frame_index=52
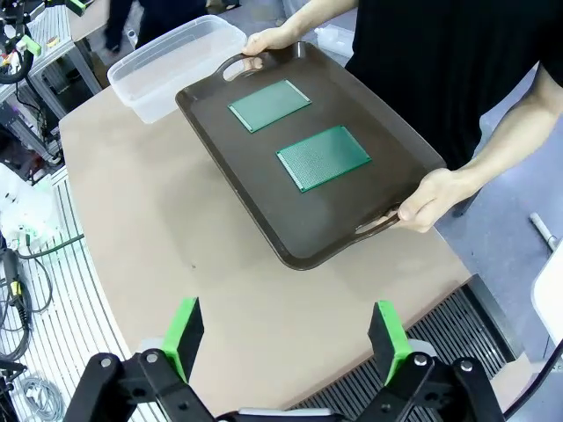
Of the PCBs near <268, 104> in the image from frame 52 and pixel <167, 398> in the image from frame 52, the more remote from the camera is the PCBs near <268, 104> in the image from frame 52.
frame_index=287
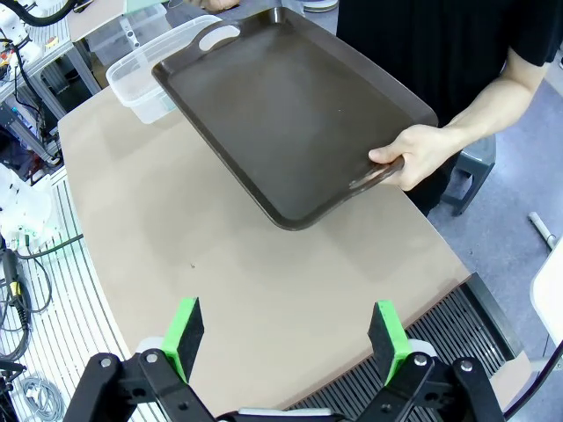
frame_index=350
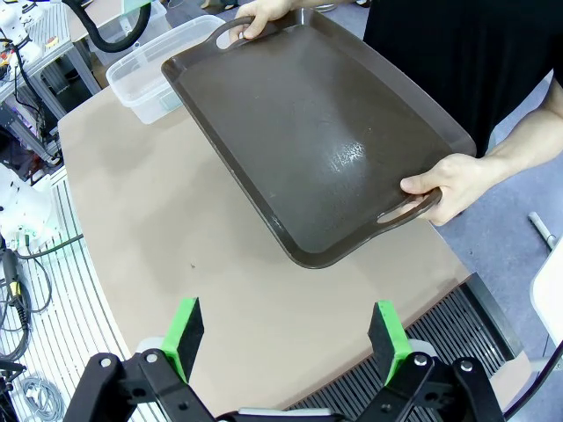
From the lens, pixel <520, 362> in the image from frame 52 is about 17 in away.
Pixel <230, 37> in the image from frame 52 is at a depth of 29 in.
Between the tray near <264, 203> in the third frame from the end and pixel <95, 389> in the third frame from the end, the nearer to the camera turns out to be pixel <95, 389> in the third frame from the end.
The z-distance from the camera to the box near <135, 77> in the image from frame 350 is 29 in.
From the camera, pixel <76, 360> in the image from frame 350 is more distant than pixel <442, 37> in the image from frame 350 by 8 in.
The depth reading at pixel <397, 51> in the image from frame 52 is 19 in.
